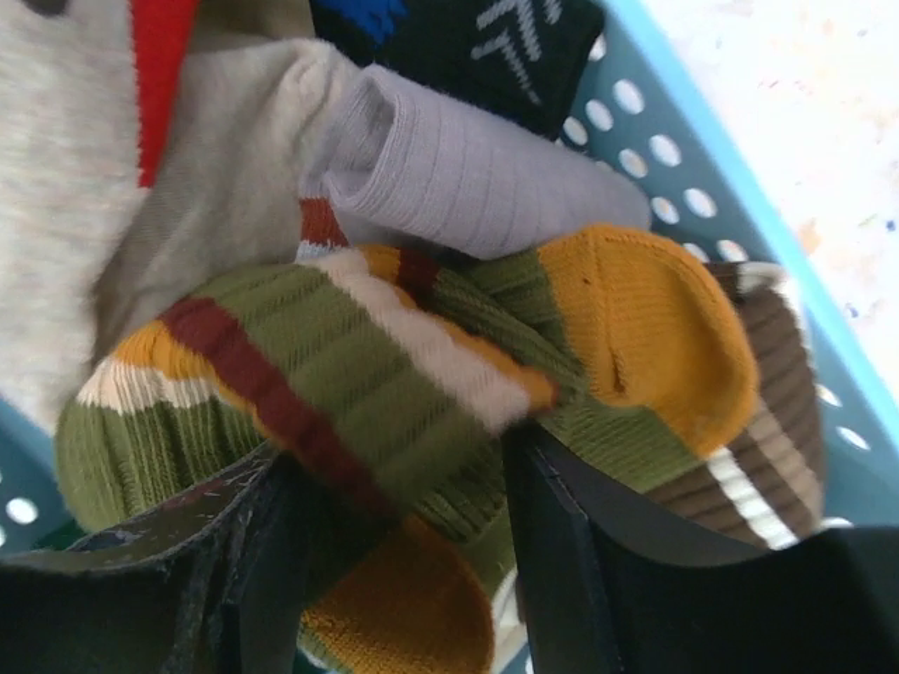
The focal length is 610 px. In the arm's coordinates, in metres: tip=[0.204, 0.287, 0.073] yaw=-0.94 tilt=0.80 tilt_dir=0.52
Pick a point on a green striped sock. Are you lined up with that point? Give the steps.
Green striped sock: pixel (399, 353)
Spot straight below the gripper: (416, 424)
Error right in the picture ~ -0.006 m
Error up in the picture ~ 0.022 m
Picture right, in the arm's axes = (cos(yaw), sin(yaw)) = (cos(-0.94), sin(-0.94)) = (0.590, -0.808)
Picture up, in the arm's axes = (-sin(yaw), cos(yaw)) = (0.808, 0.590)
Move = error right * picture right + error up * picture up = -0.006 * (0.590, -0.808) + 0.022 * (0.808, 0.590) = (0.014, 0.018) m
New position = tip + move = (0.204, 0.287) + (0.014, 0.018) = (0.218, 0.305) m
Distance to move = sqrt(0.014**2 + 0.018**2) = 0.023 m
Lined up (within 0.02 m)? 0.023 >= 0.02, so no
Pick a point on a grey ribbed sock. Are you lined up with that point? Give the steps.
Grey ribbed sock: pixel (469, 174)
Spot straight below the gripper: (416, 424)
Error right in the picture ~ 0.007 m
Error up in the picture ~ 0.054 m
Picture right, in the arm's axes = (cos(yaw), sin(yaw)) = (cos(-0.94), sin(-0.94)) = (0.590, -0.808)
Picture up, in the arm's axes = (-sin(yaw), cos(yaw)) = (0.808, 0.590)
Move = error right * picture right + error up * picture up = 0.007 * (0.590, -0.808) + 0.054 * (0.808, 0.590) = (0.048, 0.026) m
New position = tip + move = (0.204, 0.287) + (0.048, 0.026) = (0.252, 0.313) m
Distance to move = sqrt(0.048**2 + 0.026**2) = 0.055 m
Lined up (within 0.02 m)? 0.055 >= 0.02, so no
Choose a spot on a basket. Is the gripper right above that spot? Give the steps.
Basket: pixel (680, 156)
Spot straight below the gripper: (416, 424)
Error right in the picture ~ 0.058 m
Error up in the picture ~ 0.063 m
Picture right, in the arm's axes = (cos(yaw), sin(yaw)) = (cos(-0.94), sin(-0.94)) = (0.590, -0.808)
Picture up, in the arm's axes = (-sin(yaw), cos(yaw)) = (0.808, 0.590)
Move = error right * picture right + error up * picture up = 0.058 * (0.590, -0.808) + 0.063 * (0.808, 0.590) = (0.085, -0.010) m
New position = tip + move = (0.204, 0.287) + (0.085, -0.010) = (0.289, 0.277) m
Distance to move = sqrt(0.085**2 + (-0.010)**2) = 0.086 m
Lined up (within 0.02 m)? 0.086 >= 0.02, so no
